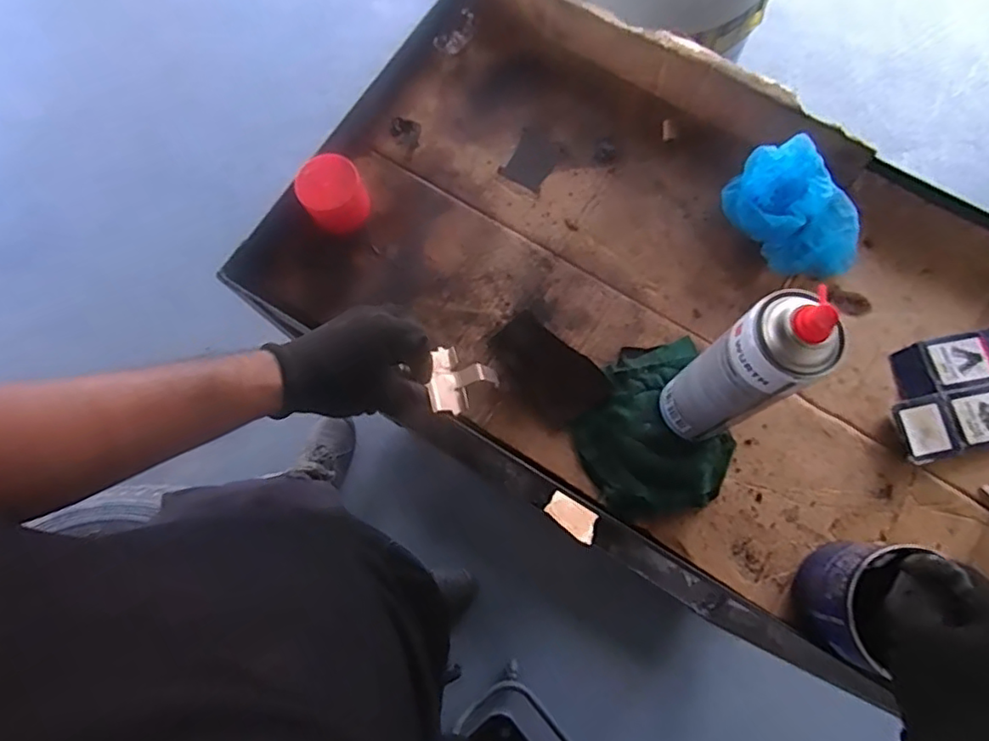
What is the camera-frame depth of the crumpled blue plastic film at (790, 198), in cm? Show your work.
Edges: (753, 149), (837, 277)
Physical span across the line of sight: about 15.2 cm
Span in the image = sqrt((837 - 753)^2 + (277 - 149)^2) = 153 px
Focal length: about 610 px
Depth = focal length * physical span / span in the image = 610 * 15.2 / 153 = 60.6 cm
